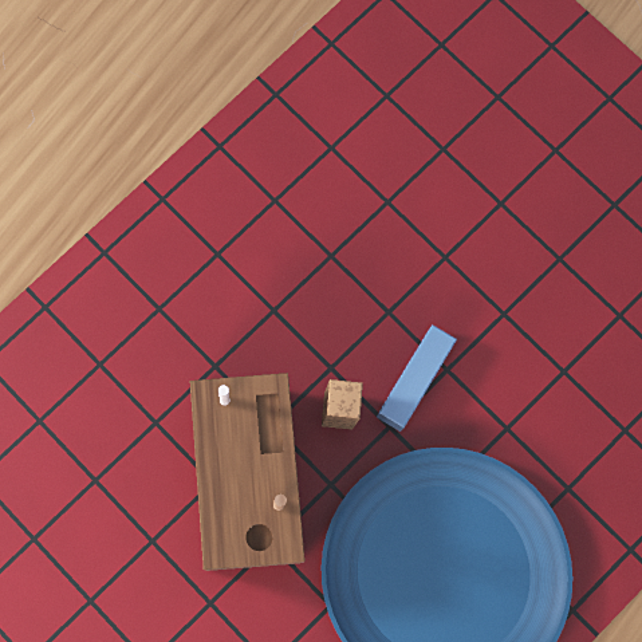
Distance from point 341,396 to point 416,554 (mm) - 107 millimetres
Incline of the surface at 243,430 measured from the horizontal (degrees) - 0 deg
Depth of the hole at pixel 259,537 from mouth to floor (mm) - 6 millimetres
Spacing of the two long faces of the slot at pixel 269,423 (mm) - 12 millimetres
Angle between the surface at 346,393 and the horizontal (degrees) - 0 deg
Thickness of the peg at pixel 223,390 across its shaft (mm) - 5 millimetres
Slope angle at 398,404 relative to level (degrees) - 0 deg
